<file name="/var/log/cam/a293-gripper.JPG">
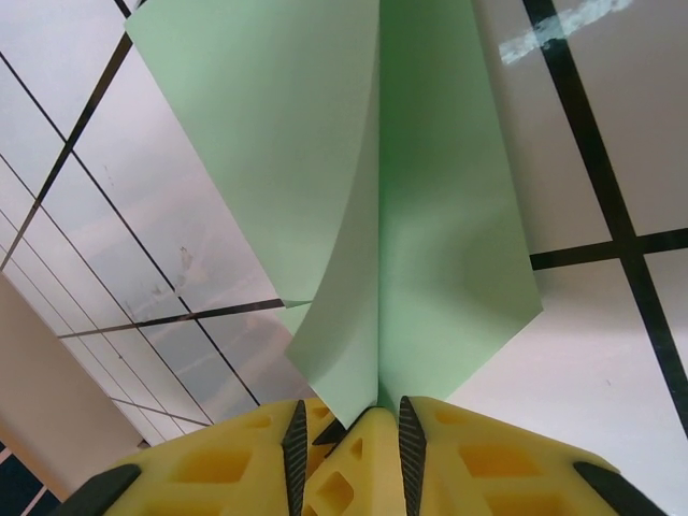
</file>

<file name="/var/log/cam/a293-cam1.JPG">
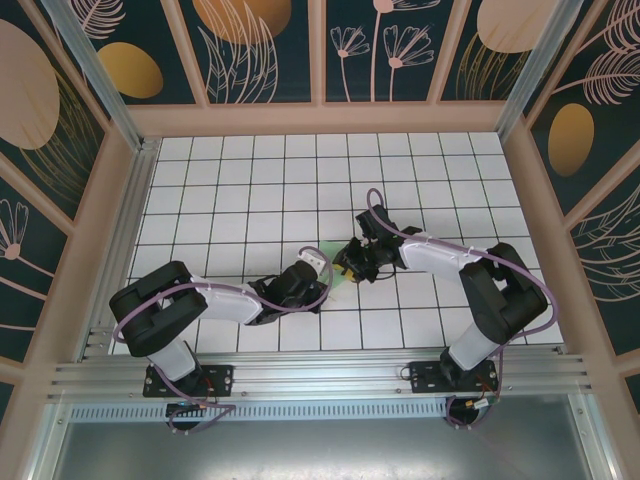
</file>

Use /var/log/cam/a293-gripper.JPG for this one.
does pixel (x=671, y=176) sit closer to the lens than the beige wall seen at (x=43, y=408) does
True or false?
true
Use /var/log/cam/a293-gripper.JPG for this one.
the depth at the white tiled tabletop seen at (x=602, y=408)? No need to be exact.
4 inches
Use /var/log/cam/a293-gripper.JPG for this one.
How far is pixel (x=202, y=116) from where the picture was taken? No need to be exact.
5 inches
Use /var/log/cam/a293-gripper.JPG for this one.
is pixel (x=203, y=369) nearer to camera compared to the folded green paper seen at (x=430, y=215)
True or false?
false
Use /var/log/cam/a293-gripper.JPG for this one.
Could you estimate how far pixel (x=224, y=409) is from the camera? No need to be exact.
11 inches
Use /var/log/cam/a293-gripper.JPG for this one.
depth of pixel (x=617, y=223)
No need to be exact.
3 inches
